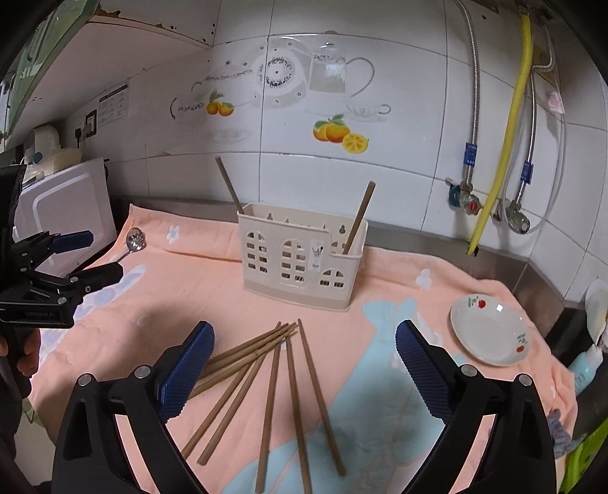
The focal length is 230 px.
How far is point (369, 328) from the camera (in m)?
0.350
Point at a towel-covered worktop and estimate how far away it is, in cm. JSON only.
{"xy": [380, 418], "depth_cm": 21.7}
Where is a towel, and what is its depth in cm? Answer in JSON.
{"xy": [213, 289], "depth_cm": 40.1}
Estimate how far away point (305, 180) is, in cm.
42.1
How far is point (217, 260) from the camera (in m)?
0.479
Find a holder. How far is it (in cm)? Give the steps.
Location: (300, 262)
Edge pixels: (241, 249), (359, 265)
Span in pixels = √((359 - 241)² + (265 - 249)²) = 119 px
Real span ≈ 18.7 cm
Depth = focal length · real span / span in pixels = 230 · 18.7 / 119 = 36.1 cm
